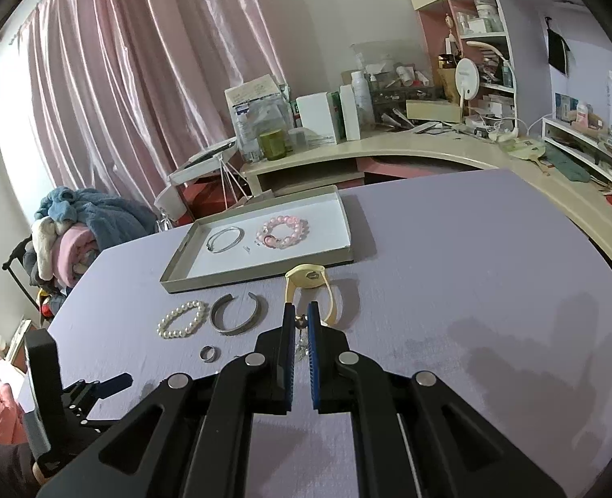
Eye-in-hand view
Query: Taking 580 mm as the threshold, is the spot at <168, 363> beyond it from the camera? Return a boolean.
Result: false
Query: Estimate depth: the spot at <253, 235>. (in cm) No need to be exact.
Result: 43 cm
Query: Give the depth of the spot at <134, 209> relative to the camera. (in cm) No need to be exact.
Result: 110 cm
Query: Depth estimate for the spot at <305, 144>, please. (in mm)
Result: 813 mm
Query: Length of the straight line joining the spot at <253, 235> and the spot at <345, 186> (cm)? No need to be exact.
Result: 49 cm
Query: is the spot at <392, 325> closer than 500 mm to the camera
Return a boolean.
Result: true
